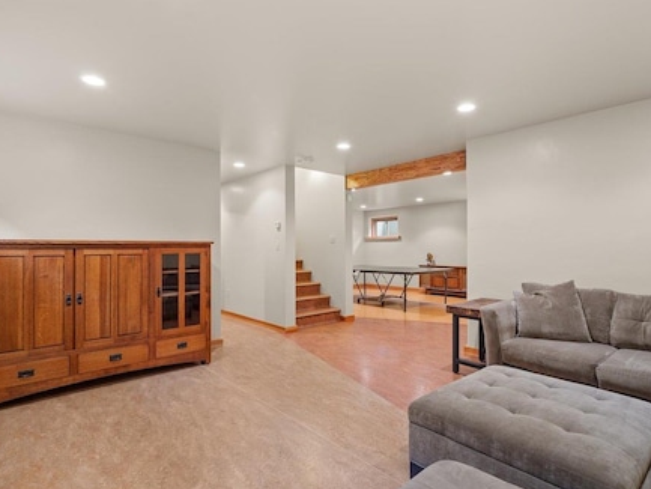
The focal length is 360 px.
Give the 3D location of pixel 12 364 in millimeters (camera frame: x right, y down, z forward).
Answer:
(-2395, 929, 2902)

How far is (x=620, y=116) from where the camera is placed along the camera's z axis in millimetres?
3045

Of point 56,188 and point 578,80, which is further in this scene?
point 56,188

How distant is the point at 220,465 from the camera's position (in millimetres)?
2064

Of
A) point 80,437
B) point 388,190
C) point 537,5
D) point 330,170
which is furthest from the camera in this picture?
point 388,190

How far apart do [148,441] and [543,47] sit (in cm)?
349

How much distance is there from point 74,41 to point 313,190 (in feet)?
14.9

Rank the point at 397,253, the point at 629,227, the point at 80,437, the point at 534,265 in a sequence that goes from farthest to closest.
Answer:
the point at 397,253 > the point at 534,265 > the point at 629,227 > the point at 80,437

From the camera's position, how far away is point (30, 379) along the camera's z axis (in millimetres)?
2964

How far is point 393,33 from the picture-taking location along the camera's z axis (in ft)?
6.89

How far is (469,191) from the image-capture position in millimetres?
4069

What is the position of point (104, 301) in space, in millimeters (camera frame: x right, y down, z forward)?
(-1949, 511, 3319)

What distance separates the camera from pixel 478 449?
156 cm

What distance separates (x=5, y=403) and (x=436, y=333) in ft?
15.2

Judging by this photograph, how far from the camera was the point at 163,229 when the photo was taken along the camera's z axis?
4.20m

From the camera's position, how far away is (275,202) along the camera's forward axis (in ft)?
17.8

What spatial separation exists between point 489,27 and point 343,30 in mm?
819

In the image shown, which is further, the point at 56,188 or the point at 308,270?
the point at 308,270

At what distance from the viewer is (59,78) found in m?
2.73

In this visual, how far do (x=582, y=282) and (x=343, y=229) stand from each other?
137 inches

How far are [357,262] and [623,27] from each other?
32.1 feet

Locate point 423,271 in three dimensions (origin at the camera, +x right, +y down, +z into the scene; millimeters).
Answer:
(1952, 543, 7132)

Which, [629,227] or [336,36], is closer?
[336,36]
